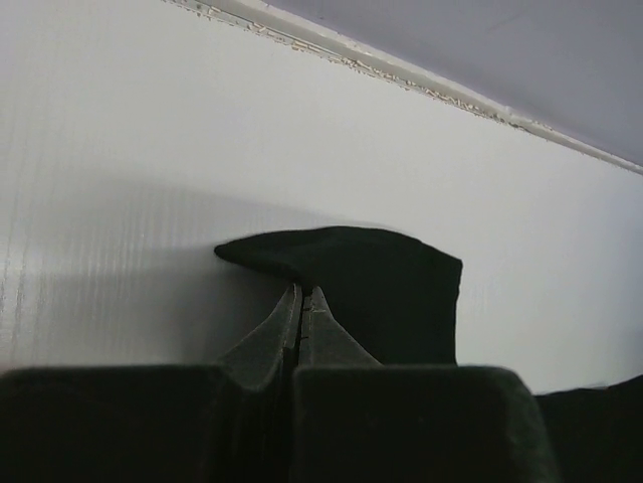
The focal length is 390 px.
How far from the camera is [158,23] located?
0.195 m

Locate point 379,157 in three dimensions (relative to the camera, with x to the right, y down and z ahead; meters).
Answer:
(0.037, -0.060, 0.265)

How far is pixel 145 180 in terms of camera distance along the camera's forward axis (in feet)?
0.619

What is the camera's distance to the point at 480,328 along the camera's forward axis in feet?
1.024

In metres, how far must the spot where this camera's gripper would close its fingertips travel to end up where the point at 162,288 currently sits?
0.083

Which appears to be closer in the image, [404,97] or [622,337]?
[404,97]

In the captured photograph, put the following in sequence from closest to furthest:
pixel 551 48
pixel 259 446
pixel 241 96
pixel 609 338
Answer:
pixel 259 446, pixel 241 96, pixel 551 48, pixel 609 338

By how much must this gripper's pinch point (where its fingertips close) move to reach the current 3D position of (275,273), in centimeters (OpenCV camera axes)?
(-1.9, -0.5, 5.9)

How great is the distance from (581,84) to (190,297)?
1.087ft

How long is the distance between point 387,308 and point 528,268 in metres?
0.174

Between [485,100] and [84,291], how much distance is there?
0.320 m

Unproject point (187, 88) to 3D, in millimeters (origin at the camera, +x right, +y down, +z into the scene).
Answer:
(-70, -81, 201)

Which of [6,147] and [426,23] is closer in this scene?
[6,147]

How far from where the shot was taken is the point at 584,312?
398 mm

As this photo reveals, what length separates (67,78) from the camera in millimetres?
174

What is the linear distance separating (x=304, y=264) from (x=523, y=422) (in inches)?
7.44

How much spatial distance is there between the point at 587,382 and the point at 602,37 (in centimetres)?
32.3

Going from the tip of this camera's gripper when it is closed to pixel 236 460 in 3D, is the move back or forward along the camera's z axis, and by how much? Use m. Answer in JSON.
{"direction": "back", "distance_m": 0.101}

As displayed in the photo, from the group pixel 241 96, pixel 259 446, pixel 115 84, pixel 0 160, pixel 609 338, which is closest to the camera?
pixel 259 446

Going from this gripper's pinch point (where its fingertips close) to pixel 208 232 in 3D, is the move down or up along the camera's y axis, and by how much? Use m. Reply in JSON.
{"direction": "up", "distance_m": 0.026}

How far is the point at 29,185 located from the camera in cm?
16.5

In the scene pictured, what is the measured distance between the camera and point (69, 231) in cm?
17.2

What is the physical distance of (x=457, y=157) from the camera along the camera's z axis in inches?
12.04

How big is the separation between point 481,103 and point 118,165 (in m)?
0.280

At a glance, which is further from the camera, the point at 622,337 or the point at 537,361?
the point at 622,337

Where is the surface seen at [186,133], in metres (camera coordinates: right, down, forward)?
(-0.070, -0.057, 0.200)

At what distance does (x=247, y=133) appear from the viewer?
8.53 inches
